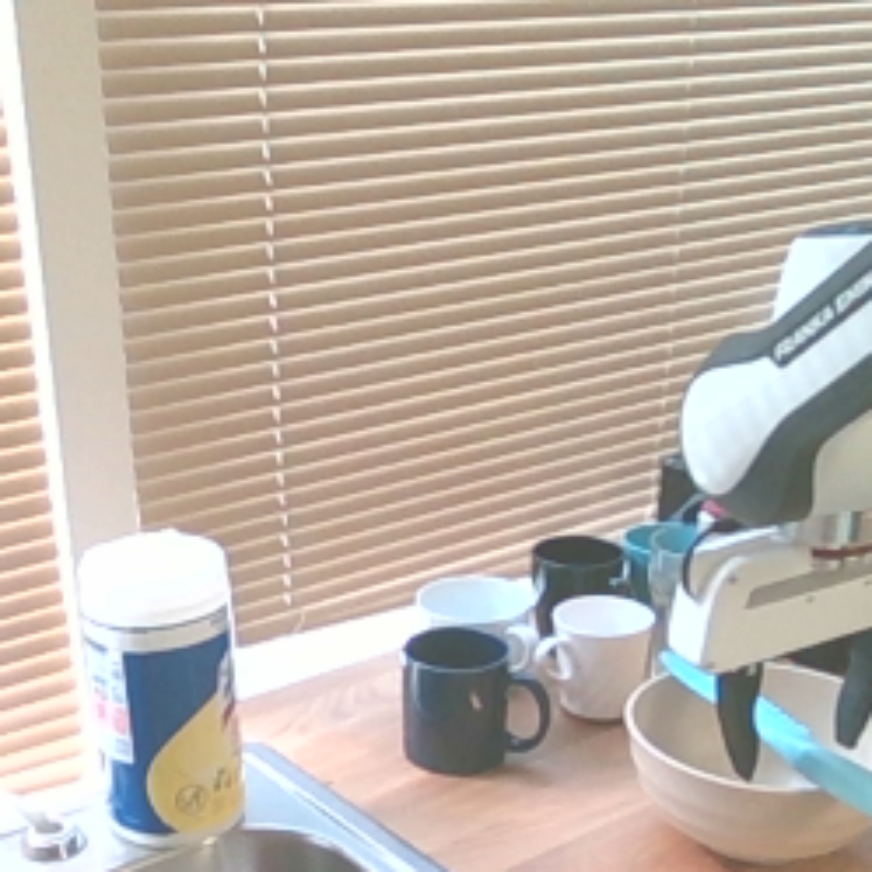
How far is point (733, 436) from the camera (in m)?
0.68
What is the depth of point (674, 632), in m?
0.84
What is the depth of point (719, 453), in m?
0.69
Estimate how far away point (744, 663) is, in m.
0.85
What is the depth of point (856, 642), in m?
0.90
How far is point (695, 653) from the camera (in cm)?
82.8
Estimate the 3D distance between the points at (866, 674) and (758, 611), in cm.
12.3
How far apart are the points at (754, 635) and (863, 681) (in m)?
0.12
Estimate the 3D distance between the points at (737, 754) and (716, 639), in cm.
10.8
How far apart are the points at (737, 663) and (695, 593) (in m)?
0.06
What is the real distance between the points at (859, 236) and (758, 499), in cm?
17.0
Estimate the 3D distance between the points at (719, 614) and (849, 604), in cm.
9.9
